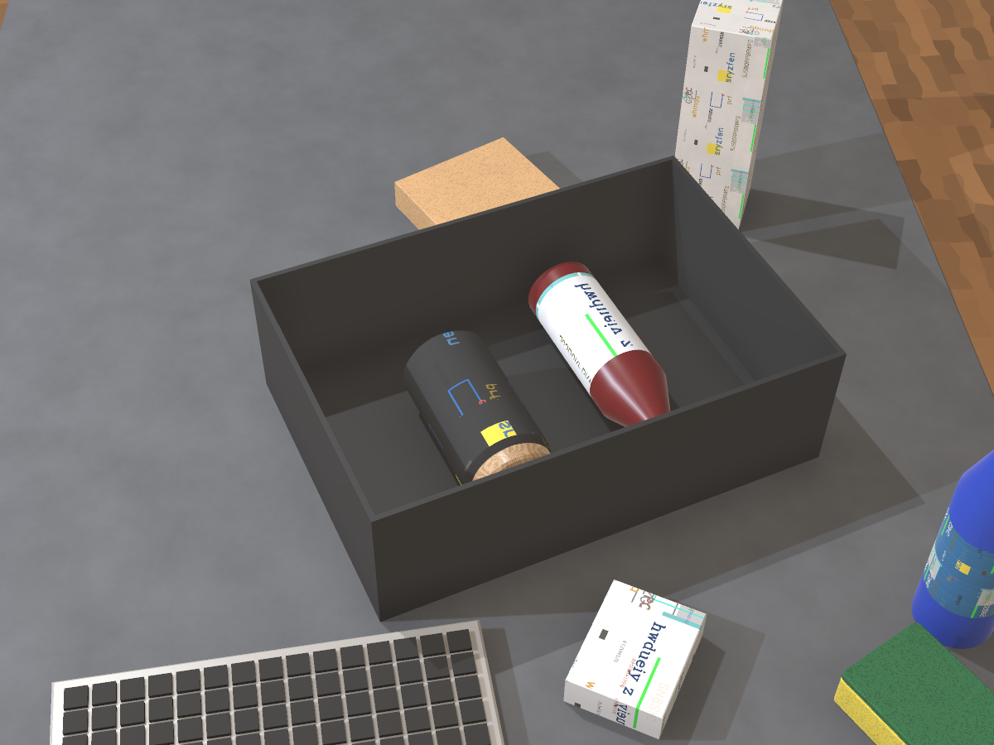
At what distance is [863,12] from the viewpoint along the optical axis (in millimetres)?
3122

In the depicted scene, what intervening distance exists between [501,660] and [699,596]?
15.7 cm

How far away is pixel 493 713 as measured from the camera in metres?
0.98

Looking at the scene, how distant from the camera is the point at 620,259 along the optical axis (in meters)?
1.28

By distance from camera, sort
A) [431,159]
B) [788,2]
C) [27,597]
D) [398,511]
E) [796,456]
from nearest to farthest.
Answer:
1. [398,511]
2. [27,597]
3. [796,456]
4. [431,159]
5. [788,2]

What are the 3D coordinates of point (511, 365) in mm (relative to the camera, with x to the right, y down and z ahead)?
(12, -6, 1216)

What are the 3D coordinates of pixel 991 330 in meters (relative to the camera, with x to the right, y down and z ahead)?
(0.849, -0.072, 2.450)

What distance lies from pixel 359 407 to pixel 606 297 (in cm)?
22.6

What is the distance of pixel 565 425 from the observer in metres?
1.17

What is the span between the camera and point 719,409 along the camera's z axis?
104.3 centimetres

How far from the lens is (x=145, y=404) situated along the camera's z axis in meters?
1.19

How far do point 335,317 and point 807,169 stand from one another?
0.52 metres

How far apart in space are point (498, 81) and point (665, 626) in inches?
27.66

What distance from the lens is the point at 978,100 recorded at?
2903mm

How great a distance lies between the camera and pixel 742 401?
1.05 m

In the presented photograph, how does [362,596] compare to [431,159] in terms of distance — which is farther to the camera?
[431,159]

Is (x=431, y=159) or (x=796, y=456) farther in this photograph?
(x=431, y=159)
